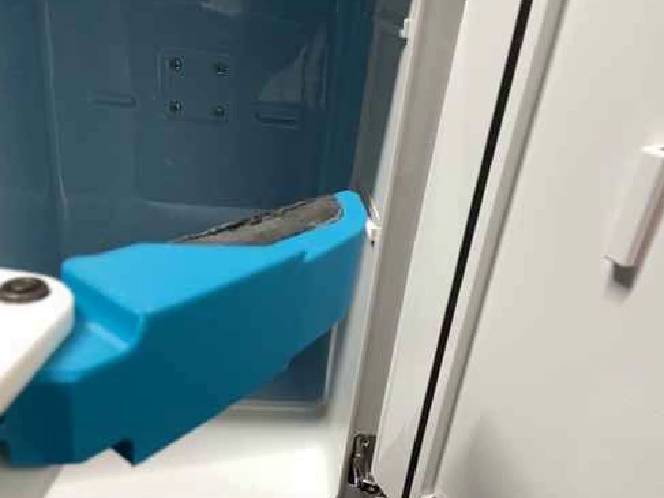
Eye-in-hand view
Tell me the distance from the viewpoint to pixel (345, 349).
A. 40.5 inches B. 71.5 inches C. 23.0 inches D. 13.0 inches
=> D
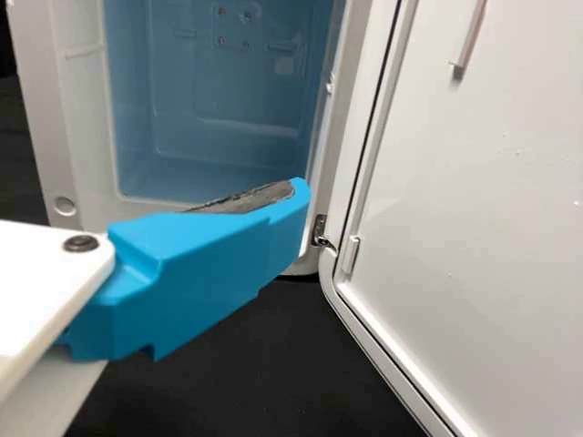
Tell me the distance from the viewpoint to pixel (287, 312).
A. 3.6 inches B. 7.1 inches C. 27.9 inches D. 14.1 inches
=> D
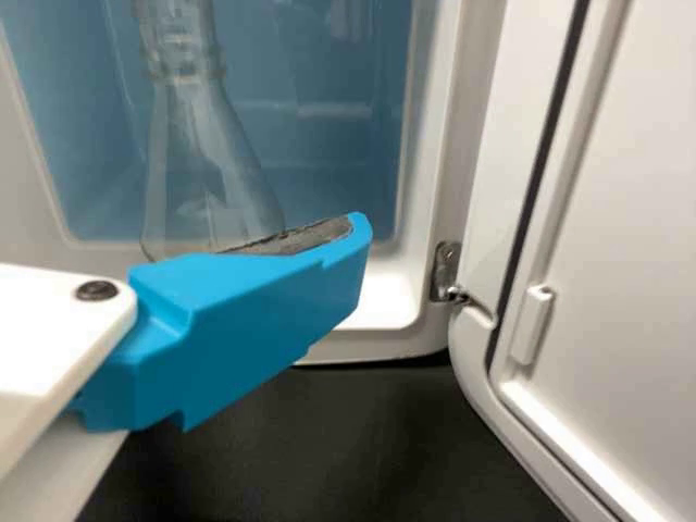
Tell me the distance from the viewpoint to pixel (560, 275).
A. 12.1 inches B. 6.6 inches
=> B
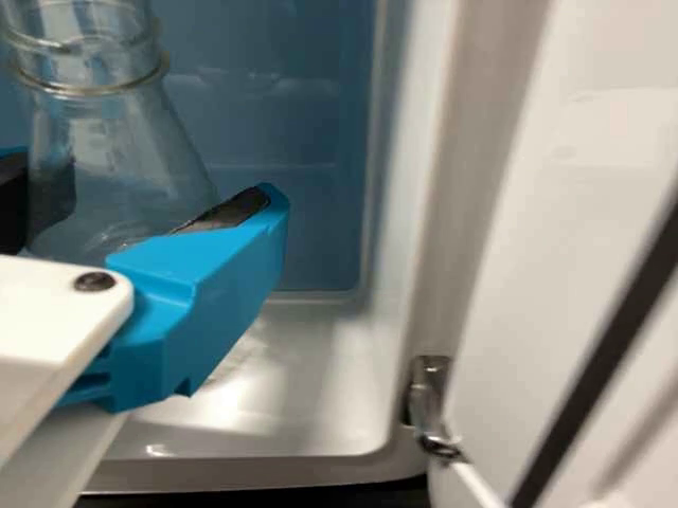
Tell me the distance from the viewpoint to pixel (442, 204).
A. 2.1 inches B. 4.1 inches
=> B
